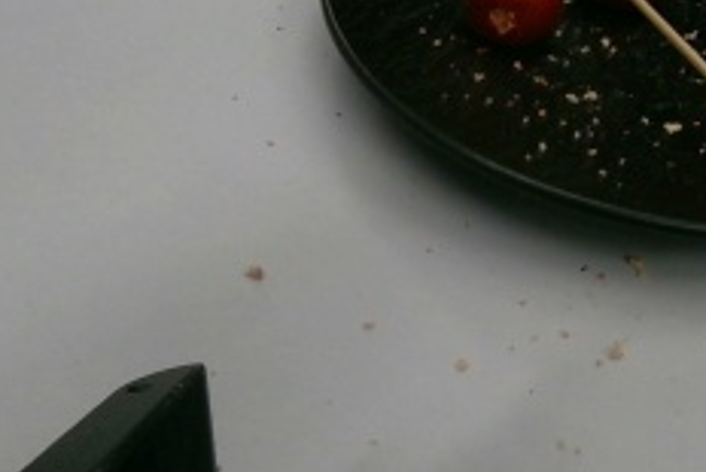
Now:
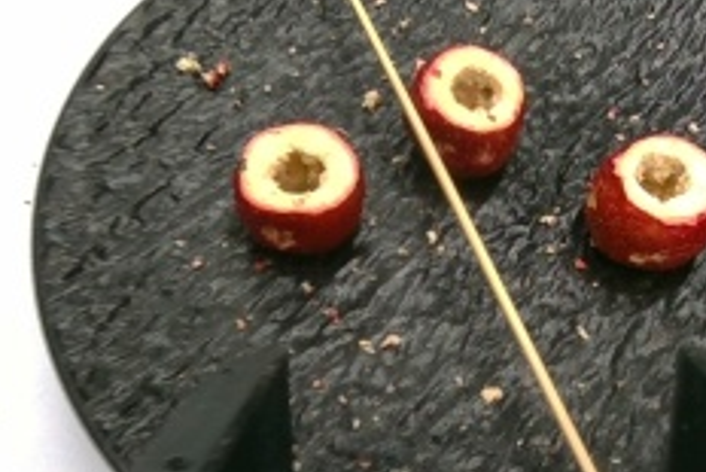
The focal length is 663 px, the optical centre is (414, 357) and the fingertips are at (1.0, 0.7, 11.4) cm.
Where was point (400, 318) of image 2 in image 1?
[589, 85]
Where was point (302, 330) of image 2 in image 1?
[517, 89]
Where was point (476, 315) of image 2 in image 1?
[646, 87]
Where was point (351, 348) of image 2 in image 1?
[554, 100]
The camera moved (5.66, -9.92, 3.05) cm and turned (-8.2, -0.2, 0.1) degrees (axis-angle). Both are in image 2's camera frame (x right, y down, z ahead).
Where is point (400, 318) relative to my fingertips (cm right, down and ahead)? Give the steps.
Same point in image 1: (589, 85)
Lens distortion: small
With the camera's turn undone = (589, 85) rotated by (8.2, 0.2, -0.1) degrees = (604, -34)
Parallax in y = -34 − 318 = -352 px
Pixels from centre = -34 − 357 = -391 px
Depth = (focal length × move down − pixels from centre × move ahead) ÷ parallax = (663 × (-9.92) − (-391) × 3.05) ÷ (-352) = (-6576.96 − (-1192.55)) ÷ (-352) = -5384.41 ÷ (-352) = 15.3 cm
Right of the camera = (x − centre x) × depth ÷ focal length = (400 − 414) × 15.3 ÷ 663 = -0.3 cm
Down from the camera = (y − centre y) × depth ÷ focal length = (318 − 357) × 15.3 ÷ 663 = -0.9 cm
Offset = (right, down, depth) − fingertips = (-0.3, -0.9, 15.3) − (1.0, 0.7, 11.4) = (-1.3, -1.6, 3.9) cm
Between the fingers? no
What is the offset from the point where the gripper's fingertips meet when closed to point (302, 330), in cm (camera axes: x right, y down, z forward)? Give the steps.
Same point in image 1: (517, 89)
Lens distortion: small
With the camera's turn undone = (517, 89) rotated by (8.2, 0.2, -0.1) degrees = (526, -29)
Parallax in y = -29 − 330 = -359 px
Pixels from centre = -29 − 357 = -386 px
Depth = (focal length × move down − pixels from centre × move ahead) ÷ parallax = (663 × (-9.92) − (-386) × 3.05) ÷ (-359) = (-6576.96 − (-1177.3)) ÷ (-359) = -5399.66 ÷ (-359) = 15.0 cm
Right of the camera = (x − centre x) × depth ÷ focal length = (302 − 414) × 15.0 ÷ 663 = -2.5 cm
Down from the camera = (y − centre y) × depth ÷ focal length = (330 − 357) × 15.0 ÷ 663 = -0.6 cm
Offset = (right, down, depth) − fingertips = (-2.5, -0.6, 15.0) − (1.0, 0.7, 11.4) = (-3.5, -1.3, 3.6) cm
Between the fingers? no
